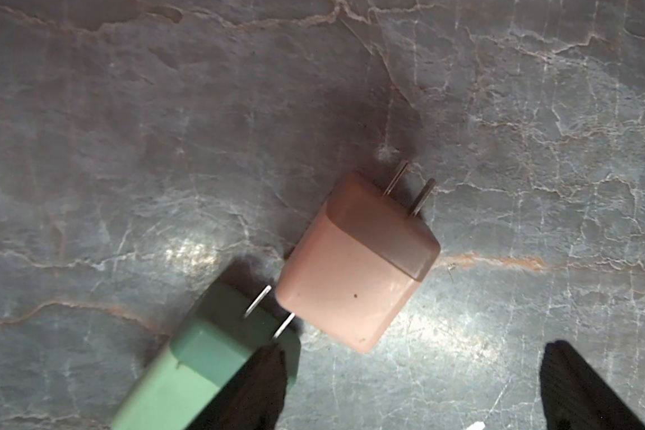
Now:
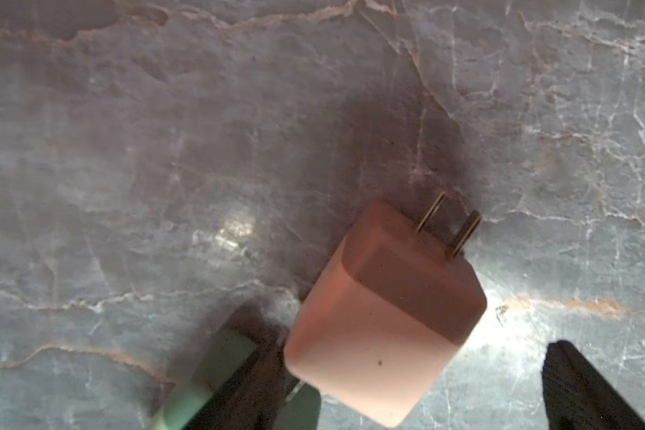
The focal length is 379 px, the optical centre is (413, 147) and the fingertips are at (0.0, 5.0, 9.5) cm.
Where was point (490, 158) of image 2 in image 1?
[443, 140]
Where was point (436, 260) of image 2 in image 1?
[401, 216]
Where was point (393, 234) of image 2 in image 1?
[368, 191]
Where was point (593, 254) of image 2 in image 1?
[524, 220]
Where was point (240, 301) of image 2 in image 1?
[232, 259]
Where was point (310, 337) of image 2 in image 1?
[297, 276]
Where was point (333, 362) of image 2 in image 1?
[316, 295]
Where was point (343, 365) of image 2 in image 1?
[325, 298]
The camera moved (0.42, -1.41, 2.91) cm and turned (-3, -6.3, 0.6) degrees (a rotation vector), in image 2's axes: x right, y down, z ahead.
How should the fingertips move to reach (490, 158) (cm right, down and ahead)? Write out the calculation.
In image 1: (443, 140)
Lens distortion: small
Without the rotation = (443, 140) rotated by (3, 6.3, -0.6) degrees = (485, 119)
Disparity in y = 119 - 158 = -39 px
Pixels from centre = 119 - 147 = -28 px
Depth = (focal length · move down - pixels from centre · move ahead) / disparity = (379 · (-1.41) - (-28) · 2.91) / (-39) = (-534.39 - (-81.48)) / (-39) = -452.91 / (-39) = 11.6 cm
Right of the camera = (x - centre x) · depth / focal length = (490 - 413) · 11.6 / 379 = 2.4 cm
Down from the camera = (y - centre y) · depth / focal length = (158 - 147) · 11.6 / 379 = 0.3 cm
From the fingertips = (right, down, depth) - fingertips = (2.4, 0.3, 11.6) - (0.0, 5.0, 9.5) = (2.4, -4.7, 2.1) cm
Would closing now pinch that exact spot? no
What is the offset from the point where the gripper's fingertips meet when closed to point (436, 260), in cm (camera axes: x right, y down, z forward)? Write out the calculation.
In image 1: (401, 216)
Lens distortion: small
Without the rotation = (401, 216) rotated by (3, 6.3, -0.6) degrees = (443, 196)
Disparity in y = 196 - 260 = -64 px
Pixels from centre = 196 - 147 = 49 px
Depth = (focal length · move down - pixels from centre · move ahead) / disparity = (379 · (-1.41) - 49 · 2.91) / (-64) = (-534.39 - 142.59) / (-64) = -676.98 / (-64) = 10.6 cm
Right of the camera ≈ 0.6 cm
Down from the camera ≈ 3.0 cm
From the fingertips = (right, down, depth) - fingertips = (0.6, 3.0, 10.6) - (0.0, 5.0, 9.5) = (0.6, -2.0, 1.1) cm
Would closing now pinch that exact spot? no
